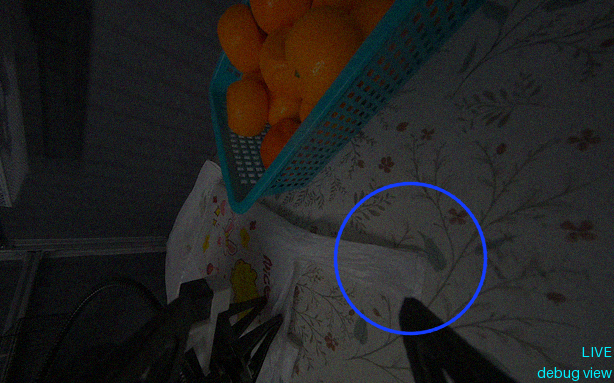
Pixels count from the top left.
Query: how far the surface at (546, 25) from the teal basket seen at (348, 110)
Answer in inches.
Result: 5.6 in.
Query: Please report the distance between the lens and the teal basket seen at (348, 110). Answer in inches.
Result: 8.1 in.
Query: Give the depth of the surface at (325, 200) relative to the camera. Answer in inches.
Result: 11.3 in.
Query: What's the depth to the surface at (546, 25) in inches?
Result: 6.0 in.
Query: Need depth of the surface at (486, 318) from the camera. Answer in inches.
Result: 6.3 in.
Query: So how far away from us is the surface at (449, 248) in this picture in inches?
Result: 7.1 in.
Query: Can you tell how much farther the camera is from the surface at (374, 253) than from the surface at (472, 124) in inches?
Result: 1.7 in.
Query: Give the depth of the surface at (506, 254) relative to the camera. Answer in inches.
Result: 6.1 in.
